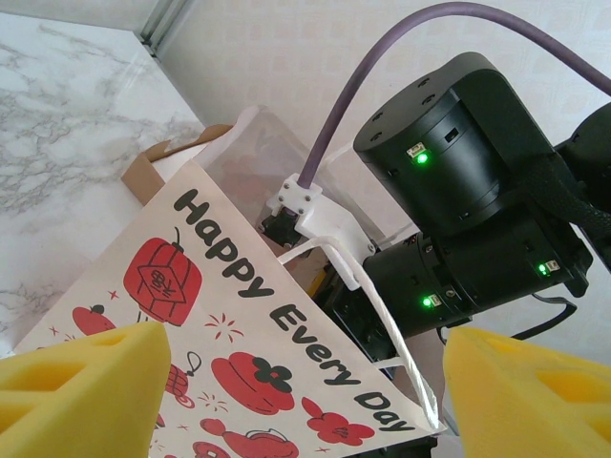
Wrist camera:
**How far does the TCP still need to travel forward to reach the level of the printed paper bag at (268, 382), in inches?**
3.3 in.

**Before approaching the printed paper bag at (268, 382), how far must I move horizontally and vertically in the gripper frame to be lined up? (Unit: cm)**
Left by 2.4 cm, down by 12.2 cm.

